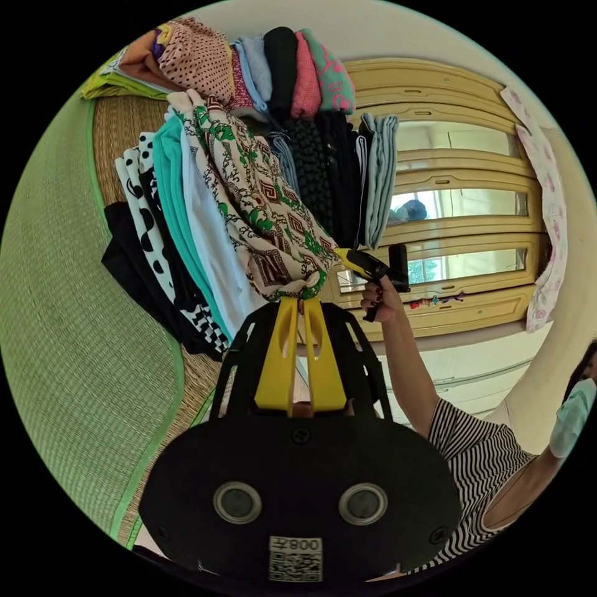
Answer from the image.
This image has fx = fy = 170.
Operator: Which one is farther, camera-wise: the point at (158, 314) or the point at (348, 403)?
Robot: The point at (158, 314)
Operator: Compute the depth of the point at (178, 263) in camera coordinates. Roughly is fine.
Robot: 21 centimetres
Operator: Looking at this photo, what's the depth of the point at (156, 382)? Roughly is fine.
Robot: 19 centimetres
